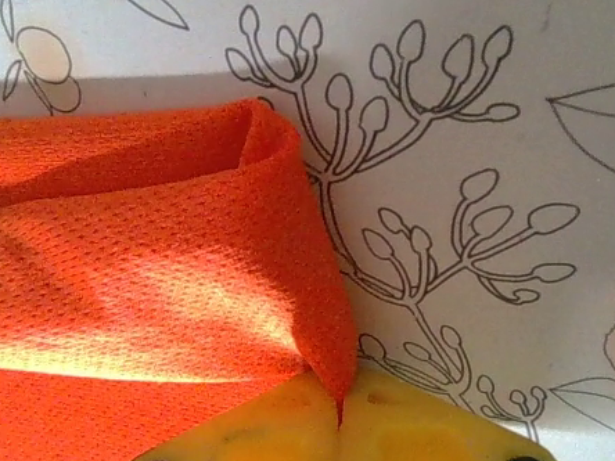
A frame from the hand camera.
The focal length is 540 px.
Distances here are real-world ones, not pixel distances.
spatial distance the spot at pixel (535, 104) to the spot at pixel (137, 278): 2 in
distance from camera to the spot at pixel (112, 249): 3 in
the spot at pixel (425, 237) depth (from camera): 3 in
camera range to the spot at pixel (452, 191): 3 in
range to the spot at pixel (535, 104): 2 in
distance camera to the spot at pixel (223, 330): 3 in
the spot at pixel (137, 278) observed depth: 3 in
